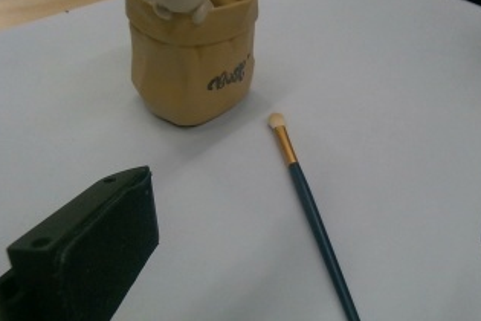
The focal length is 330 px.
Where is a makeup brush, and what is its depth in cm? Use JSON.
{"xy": [313, 225], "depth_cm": 18.6}
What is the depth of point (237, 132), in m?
0.231
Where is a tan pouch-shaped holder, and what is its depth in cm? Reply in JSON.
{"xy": [190, 55], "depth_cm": 18.7}
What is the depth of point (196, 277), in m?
0.164
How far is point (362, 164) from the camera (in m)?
0.228
